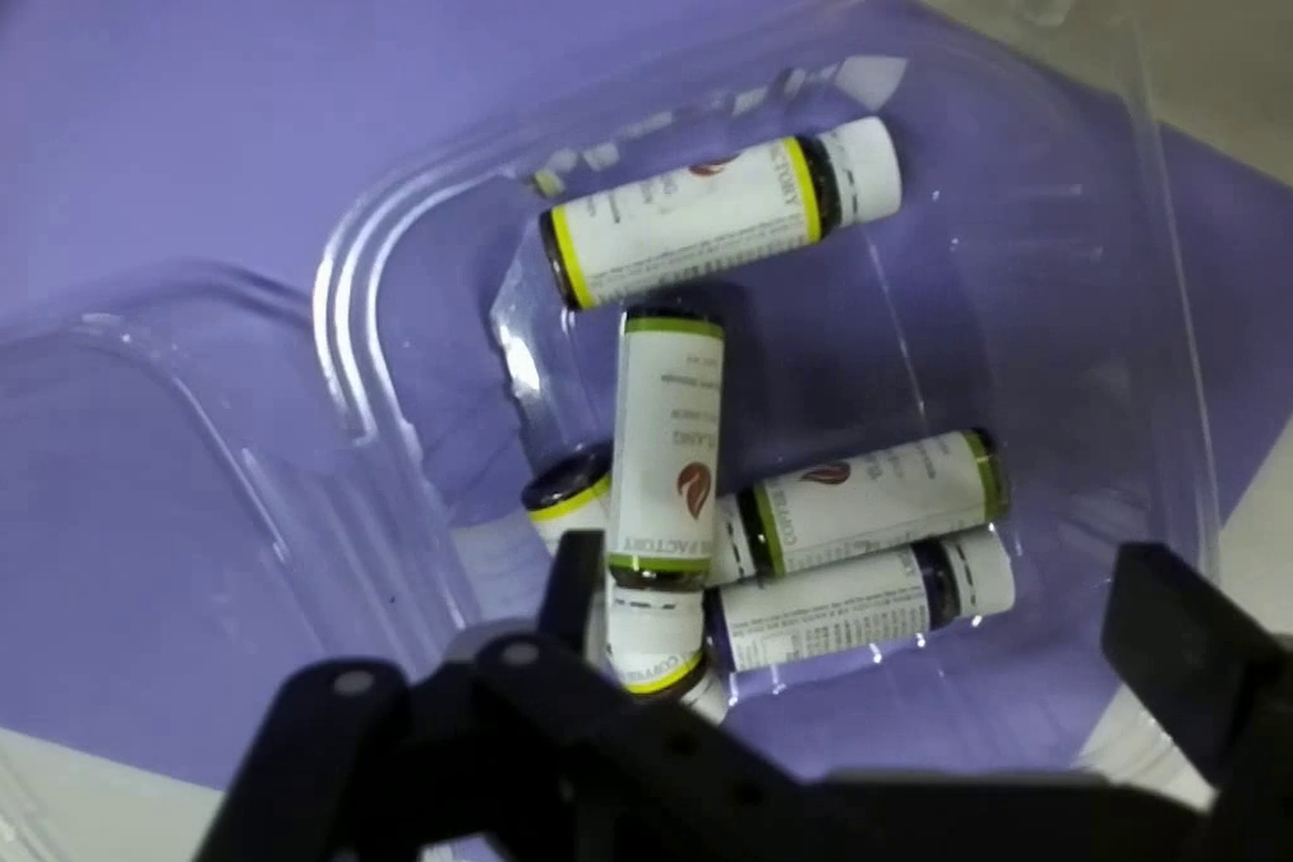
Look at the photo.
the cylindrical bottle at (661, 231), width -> 0.9 inches
